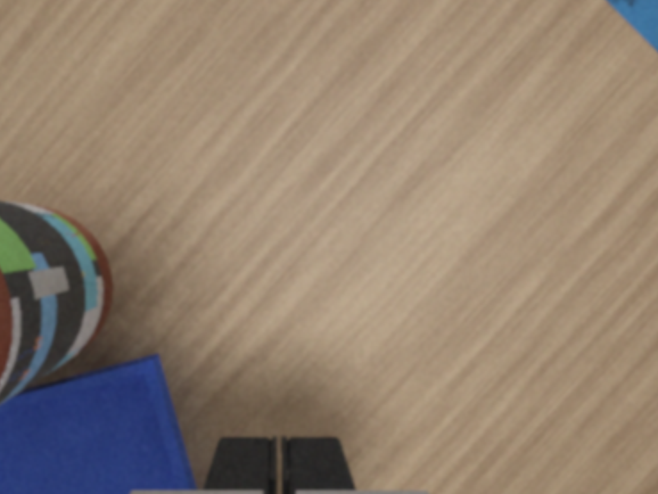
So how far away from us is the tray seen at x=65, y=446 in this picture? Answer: It's about 8.8 inches away.
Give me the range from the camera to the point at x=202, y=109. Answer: The camera is 9.1 inches from the point at x=202, y=109.
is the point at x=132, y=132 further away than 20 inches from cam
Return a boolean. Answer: False
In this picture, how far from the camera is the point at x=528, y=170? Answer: Close to 9.7 inches.
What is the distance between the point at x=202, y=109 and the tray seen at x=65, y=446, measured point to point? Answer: I get 5.8 inches.
